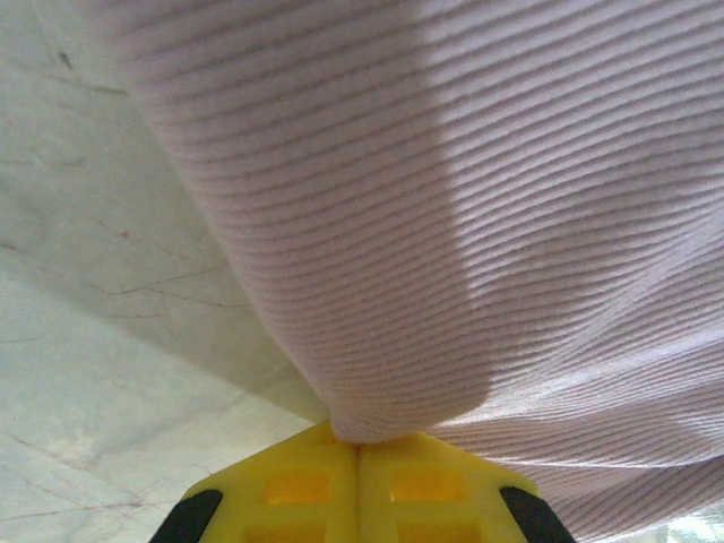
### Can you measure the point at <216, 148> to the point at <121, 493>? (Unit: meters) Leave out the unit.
0.082

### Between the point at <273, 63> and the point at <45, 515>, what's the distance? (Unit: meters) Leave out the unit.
0.104

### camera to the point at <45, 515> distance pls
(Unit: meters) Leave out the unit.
0.093

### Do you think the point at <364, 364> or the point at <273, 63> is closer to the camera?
point at <273, 63>

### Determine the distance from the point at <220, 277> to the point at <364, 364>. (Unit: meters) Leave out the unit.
0.026

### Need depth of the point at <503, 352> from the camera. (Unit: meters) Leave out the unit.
0.070

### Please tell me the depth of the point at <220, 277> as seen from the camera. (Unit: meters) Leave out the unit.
0.065

